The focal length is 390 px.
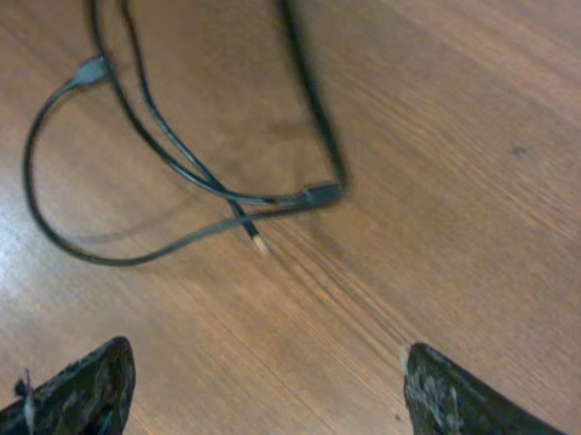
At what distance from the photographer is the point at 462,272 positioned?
13.21 inches

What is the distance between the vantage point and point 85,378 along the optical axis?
7.0 centimetres

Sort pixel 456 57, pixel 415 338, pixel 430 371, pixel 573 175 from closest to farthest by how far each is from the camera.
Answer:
pixel 430 371 → pixel 415 338 → pixel 573 175 → pixel 456 57

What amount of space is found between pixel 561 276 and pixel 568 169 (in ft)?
0.313

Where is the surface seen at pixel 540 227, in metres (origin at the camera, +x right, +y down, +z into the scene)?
(0.213, 0.009, 0.343)

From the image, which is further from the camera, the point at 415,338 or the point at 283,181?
the point at 283,181

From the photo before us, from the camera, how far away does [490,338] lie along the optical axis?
0.323 meters

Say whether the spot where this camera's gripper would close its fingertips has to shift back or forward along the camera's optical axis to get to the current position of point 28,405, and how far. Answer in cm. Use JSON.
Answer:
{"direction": "back", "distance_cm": 3.5}

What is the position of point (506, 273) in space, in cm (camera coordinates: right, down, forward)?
(18.0, 4.7, 33.5)

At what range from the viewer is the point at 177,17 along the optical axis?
15.93 inches

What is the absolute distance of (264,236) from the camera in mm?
347

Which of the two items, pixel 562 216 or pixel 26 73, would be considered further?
pixel 26 73

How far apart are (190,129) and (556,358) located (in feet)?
1.206

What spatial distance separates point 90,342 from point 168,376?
7.6 centimetres

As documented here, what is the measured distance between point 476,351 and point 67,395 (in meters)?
0.326

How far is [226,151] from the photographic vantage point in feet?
1.206

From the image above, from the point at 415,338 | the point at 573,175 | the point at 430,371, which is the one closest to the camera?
the point at 430,371

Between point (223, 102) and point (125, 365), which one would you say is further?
point (223, 102)

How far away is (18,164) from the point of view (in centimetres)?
37.0

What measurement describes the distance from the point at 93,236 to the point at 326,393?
245 millimetres

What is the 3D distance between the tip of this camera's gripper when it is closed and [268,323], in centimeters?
24.2

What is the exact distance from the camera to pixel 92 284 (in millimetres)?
341

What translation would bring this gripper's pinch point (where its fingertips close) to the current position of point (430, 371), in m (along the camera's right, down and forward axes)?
(0.033, -0.003, -0.013)

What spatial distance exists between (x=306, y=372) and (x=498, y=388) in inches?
5.90

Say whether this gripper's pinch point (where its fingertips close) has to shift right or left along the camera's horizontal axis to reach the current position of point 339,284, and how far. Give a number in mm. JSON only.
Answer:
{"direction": "right", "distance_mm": 46}

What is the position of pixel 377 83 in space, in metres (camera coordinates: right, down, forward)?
(0.082, -0.128, 0.379)

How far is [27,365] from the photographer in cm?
32.6
